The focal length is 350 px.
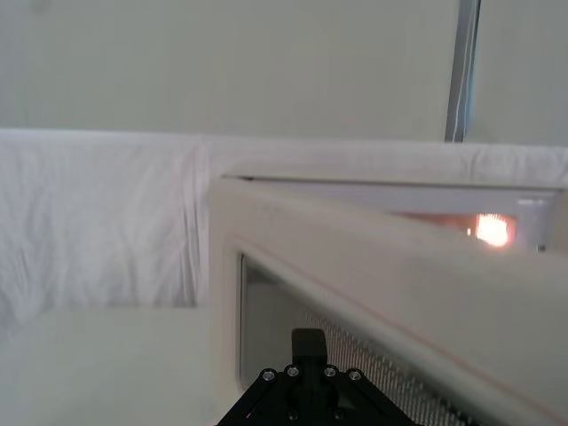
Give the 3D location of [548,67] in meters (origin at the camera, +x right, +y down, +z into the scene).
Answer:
(0.656, -0.369, 0.874)

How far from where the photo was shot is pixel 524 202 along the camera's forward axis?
328 millimetres

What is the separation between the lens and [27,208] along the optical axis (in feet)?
2.12

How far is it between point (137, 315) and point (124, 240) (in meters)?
0.15

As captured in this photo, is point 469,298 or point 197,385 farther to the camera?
point 197,385

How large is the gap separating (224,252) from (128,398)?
23.7 centimetres

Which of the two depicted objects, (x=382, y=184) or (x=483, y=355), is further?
(x=382, y=184)

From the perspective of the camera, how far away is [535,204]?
1.077 ft

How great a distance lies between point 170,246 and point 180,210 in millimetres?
73

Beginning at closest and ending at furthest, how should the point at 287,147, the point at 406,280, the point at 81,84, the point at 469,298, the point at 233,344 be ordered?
the point at 469,298
the point at 406,280
the point at 233,344
the point at 287,147
the point at 81,84

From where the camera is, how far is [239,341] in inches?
11.76

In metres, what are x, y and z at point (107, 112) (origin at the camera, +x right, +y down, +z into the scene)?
(-0.416, -0.237, 0.813)

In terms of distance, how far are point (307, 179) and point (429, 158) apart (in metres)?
0.43

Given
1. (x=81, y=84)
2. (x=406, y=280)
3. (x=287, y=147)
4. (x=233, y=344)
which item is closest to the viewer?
(x=406, y=280)

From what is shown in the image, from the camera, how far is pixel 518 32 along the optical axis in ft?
2.81

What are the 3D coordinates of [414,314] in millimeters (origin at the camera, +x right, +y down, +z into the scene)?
(50, 39, 137)

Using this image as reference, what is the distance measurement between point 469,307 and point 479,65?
957 millimetres

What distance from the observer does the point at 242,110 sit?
855 mm

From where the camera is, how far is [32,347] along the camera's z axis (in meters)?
0.49

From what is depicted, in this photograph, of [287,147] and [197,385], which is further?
[287,147]

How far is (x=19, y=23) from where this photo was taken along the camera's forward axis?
76.3 cm

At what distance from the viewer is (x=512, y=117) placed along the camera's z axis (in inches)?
35.48

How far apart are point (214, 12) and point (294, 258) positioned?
0.79 meters
